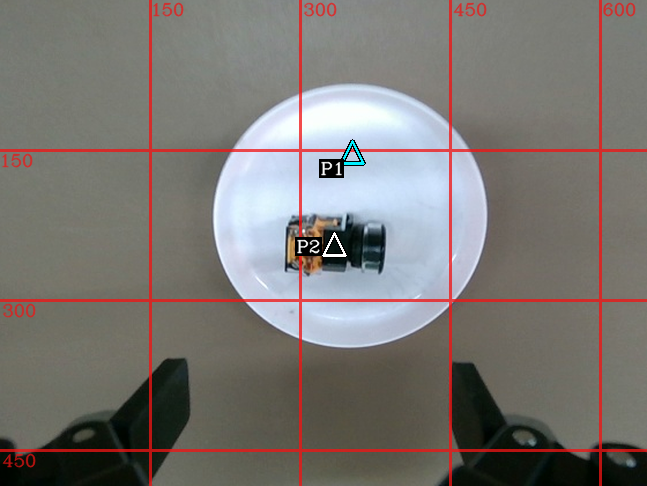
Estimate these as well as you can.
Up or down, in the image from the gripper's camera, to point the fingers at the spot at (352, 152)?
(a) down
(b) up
(b) up
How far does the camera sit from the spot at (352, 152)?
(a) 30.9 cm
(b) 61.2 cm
(a) 30.9 cm
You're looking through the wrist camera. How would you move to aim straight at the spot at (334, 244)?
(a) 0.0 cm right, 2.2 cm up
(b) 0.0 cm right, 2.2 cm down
(a) 0.0 cm right, 2.2 cm up
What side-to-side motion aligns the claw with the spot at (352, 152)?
1.2 cm right
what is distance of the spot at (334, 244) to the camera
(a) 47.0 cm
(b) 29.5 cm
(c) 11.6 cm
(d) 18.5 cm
(b) 29.5 cm
